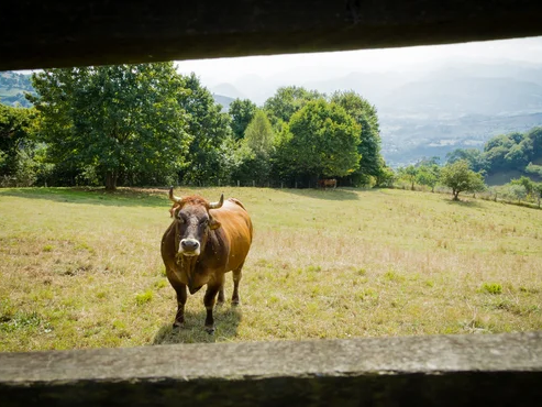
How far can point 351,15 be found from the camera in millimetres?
1133

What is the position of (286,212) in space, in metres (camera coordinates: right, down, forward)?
(1.28, 0.77, 29.94)

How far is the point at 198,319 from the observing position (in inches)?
300

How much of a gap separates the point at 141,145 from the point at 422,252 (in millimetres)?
26273

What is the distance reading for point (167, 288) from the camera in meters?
9.29

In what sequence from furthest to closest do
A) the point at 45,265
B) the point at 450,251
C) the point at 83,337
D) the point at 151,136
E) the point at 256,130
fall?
the point at 256,130 > the point at 151,136 > the point at 450,251 > the point at 45,265 > the point at 83,337

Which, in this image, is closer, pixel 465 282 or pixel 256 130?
pixel 465 282

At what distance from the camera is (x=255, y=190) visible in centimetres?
4365

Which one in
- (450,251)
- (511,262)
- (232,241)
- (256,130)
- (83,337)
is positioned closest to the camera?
(83,337)

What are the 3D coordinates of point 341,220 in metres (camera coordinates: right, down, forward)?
(5.50, 1.33, 28.41)

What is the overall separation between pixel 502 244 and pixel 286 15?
84.3ft

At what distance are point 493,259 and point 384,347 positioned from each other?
18.1 m

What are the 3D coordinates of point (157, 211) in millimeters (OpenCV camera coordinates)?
(-7733, 569, 25602)

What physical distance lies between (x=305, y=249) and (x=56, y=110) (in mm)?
30750

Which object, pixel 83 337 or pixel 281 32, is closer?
pixel 281 32

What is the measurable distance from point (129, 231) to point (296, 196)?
94.7ft

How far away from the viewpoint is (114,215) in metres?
22.0

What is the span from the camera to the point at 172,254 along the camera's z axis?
6904mm

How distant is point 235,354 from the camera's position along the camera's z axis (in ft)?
3.95

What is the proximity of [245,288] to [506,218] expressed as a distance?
1477 inches

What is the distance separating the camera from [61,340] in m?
6.42

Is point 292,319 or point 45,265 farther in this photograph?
point 45,265

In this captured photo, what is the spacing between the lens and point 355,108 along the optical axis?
74.6 meters
